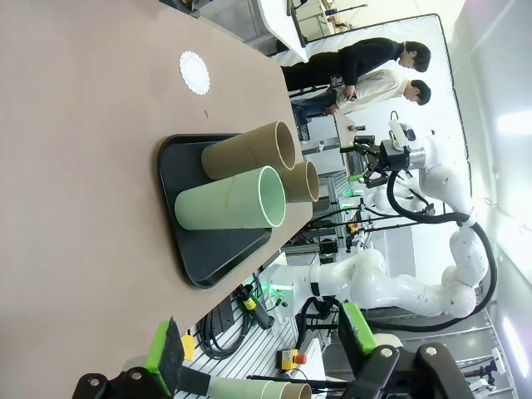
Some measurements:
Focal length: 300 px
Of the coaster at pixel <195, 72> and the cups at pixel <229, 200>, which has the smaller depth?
The cups
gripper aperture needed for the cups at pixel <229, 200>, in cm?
7.3 cm
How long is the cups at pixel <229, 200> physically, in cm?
17.1 cm
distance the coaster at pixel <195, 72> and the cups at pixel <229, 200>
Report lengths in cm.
30.4 cm
